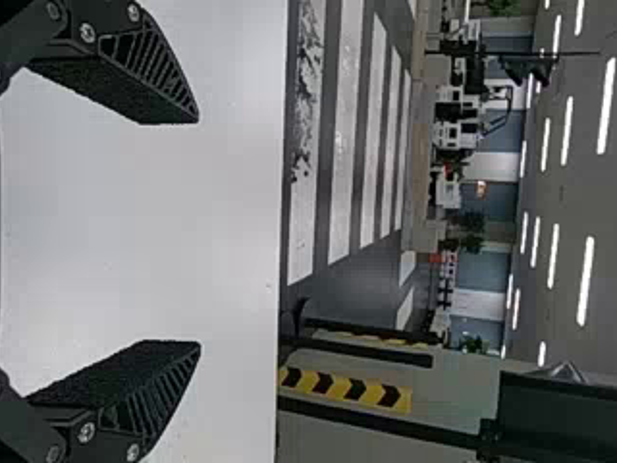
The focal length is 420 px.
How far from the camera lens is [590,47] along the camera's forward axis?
613.5 centimetres

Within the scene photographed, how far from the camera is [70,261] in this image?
31.1 cm

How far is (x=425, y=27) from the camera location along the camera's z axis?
5983mm

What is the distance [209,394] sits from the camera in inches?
19.10

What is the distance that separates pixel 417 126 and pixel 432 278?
5.360 meters

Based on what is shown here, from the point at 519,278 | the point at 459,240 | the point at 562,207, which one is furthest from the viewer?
the point at 459,240

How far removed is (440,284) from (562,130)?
4.761 meters

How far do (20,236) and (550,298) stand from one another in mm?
8809

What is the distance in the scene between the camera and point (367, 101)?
3838mm

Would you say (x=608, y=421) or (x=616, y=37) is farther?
(x=616, y=37)

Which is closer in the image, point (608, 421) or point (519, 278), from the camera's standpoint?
point (608, 421)

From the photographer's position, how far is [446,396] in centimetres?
218.9

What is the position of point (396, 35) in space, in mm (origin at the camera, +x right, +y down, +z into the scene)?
(1033, -2300, 4807)

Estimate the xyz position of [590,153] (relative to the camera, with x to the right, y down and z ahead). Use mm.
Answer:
(4224, -1173, 5842)

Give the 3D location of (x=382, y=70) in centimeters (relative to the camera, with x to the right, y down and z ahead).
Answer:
(78.5, -169.5, 433.1)

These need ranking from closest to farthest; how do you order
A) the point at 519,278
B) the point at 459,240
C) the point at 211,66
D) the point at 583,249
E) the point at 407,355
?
1. the point at 211,66
2. the point at 407,355
3. the point at 583,249
4. the point at 519,278
5. the point at 459,240

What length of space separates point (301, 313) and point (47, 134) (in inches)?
99.74

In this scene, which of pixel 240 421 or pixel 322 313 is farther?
pixel 322 313

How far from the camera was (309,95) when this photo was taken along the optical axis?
257.8 cm

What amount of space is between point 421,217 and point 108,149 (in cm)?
712.8

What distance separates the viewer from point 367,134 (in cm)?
394.3

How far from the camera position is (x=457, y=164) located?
351.57 inches

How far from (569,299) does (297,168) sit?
5837mm
